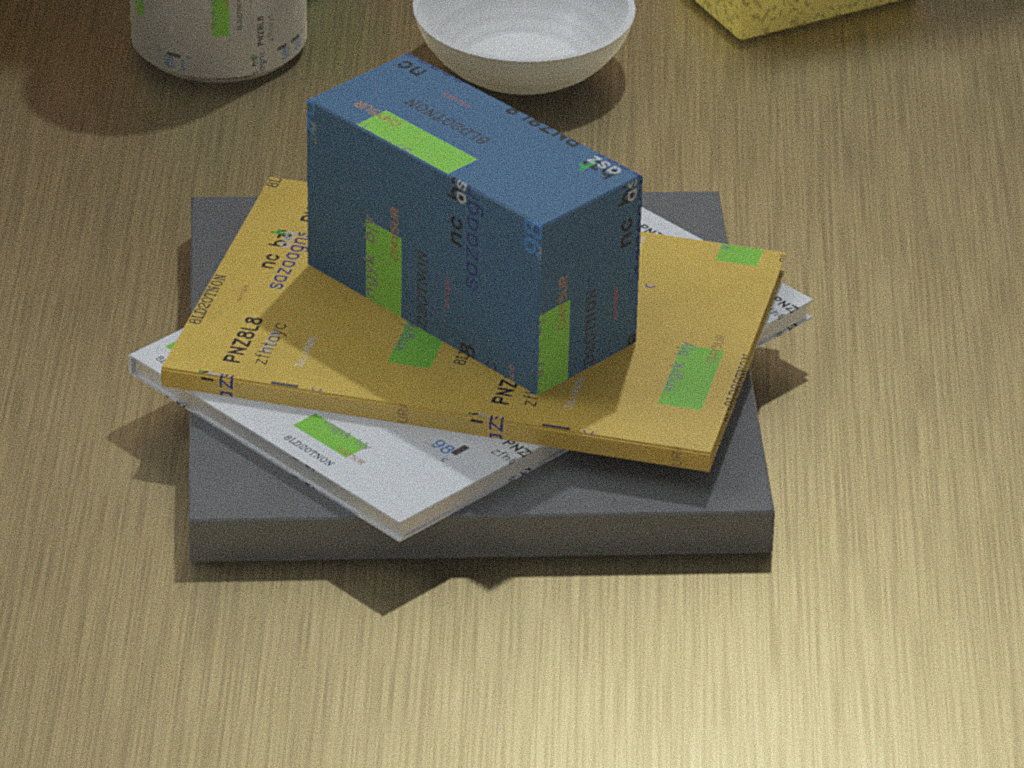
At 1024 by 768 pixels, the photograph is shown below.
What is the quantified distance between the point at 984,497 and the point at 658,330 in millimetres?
157

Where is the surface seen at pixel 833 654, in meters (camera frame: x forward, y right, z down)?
(1.864, 0.129, 0.109)

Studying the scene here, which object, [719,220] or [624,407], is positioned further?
[719,220]

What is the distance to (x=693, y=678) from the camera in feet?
6.07

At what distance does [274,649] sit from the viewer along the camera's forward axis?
6.100 feet

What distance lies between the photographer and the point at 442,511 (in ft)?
6.23

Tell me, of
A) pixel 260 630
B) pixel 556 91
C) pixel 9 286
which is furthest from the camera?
pixel 556 91

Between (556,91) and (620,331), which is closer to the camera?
(620,331)

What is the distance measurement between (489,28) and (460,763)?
57.0 cm

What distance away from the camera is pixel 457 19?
7.428 feet

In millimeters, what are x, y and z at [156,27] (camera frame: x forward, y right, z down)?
(2224, -171, -171)

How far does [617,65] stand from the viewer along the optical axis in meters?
2.26

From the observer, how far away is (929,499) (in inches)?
76.99

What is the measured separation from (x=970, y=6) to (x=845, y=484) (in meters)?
0.43

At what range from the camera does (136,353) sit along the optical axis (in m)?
1.98

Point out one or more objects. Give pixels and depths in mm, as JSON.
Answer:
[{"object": "bowl", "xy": [524, 39], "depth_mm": 2269}]

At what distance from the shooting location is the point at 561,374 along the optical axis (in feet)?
6.39

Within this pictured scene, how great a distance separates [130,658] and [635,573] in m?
0.21
